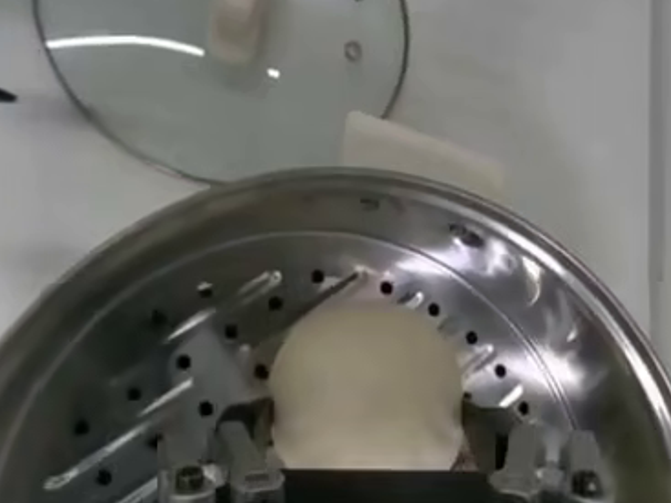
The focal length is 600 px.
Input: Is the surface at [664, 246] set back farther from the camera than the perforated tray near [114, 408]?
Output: Yep.
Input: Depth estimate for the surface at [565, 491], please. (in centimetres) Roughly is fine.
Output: 15 centimetres.
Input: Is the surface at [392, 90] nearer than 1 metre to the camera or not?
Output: Yep.
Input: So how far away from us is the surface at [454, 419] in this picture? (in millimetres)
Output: 230 millimetres.
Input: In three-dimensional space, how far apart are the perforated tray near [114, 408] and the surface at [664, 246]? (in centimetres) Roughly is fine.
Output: 47 centimetres.
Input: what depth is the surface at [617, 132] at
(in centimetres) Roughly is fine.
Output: 54 centimetres.
